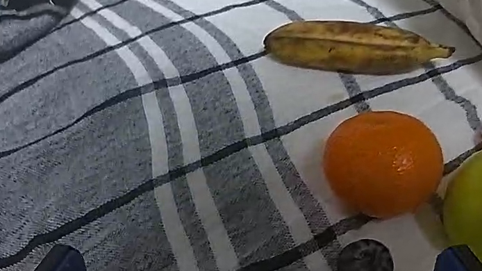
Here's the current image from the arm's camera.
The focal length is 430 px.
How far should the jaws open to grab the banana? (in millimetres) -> 28 millimetres
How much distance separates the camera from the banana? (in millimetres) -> 223 millimetres
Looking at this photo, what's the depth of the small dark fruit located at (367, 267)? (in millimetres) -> 142 millimetres
